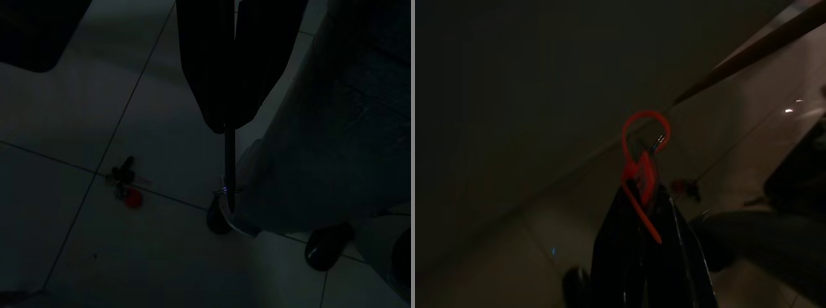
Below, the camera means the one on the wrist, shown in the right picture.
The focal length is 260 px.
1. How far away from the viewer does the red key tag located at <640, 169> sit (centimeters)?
9.4 centimeters.
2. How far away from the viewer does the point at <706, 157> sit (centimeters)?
88.8 centimeters.
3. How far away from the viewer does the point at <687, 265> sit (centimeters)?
6.9 centimeters.
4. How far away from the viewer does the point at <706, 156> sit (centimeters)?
88.9 centimeters.
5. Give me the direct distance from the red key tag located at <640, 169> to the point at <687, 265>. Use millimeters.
37 millimeters.
